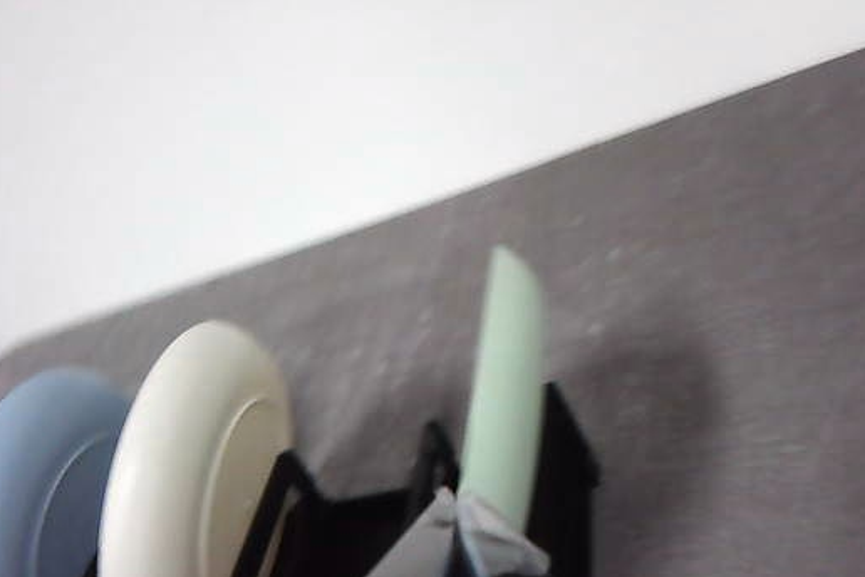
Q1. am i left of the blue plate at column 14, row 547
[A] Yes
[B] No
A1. [B]

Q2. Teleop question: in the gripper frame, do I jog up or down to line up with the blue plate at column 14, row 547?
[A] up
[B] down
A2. [B]

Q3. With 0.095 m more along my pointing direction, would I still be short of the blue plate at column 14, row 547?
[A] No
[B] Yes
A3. [B]

